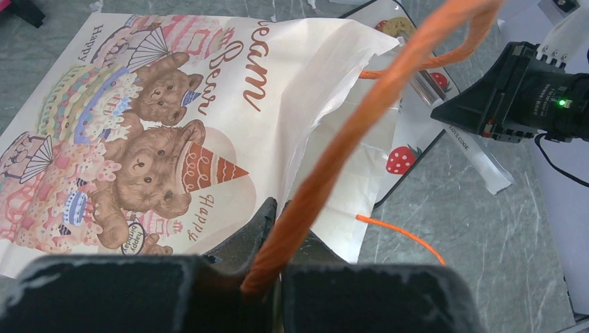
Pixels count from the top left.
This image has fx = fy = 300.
[request] Which one is deeper in the image, the spot at (x=588, y=193) or the spot at (x=463, y=205)?
[reply] spot at (x=588, y=193)
[request] how far the spot at (x=458, y=221) from the spot at (x=455, y=152)
(Unit: inches)
[reply] 5.0
[request] The spot at (x=471, y=94) vs the spot at (x=455, y=152): is the first one nearer the camera? Reply YES or NO.
[reply] YES
[request] I'd like the distance from the camera to the spot at (x=452, y=218). (Unit: inches)
[reply] 20.2
[request] So how far away from us is the spot at (x=458, y=221) in this picture, in inches?
[reply] 20.3
[request] What's the depth to the spot at (x=465, y=254), in inches?
[reply] 19.9
[request] How far is the spot at (x=471, y=94) away from the spot at (x=452, y=218), in inches?
[reply] 9.7
